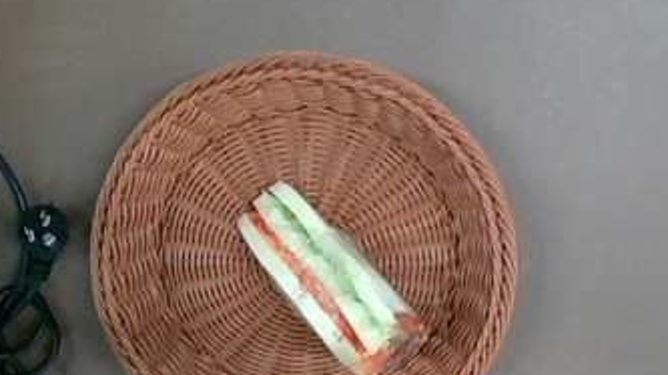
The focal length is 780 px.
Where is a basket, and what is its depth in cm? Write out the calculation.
Position in the image: (177, 335)
Endpoints: (91, 259), (516, 259)
Size in the image = 516 − 91 = 425 px
Physical size ≈ 28.9 cm
Distance from the camera = focal length × physical size ÷ size in the image = 780 × 28.9 ÷ 425 = 53.0 cm
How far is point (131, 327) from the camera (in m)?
0.56
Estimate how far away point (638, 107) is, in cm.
55.4
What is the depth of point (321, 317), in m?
0.49
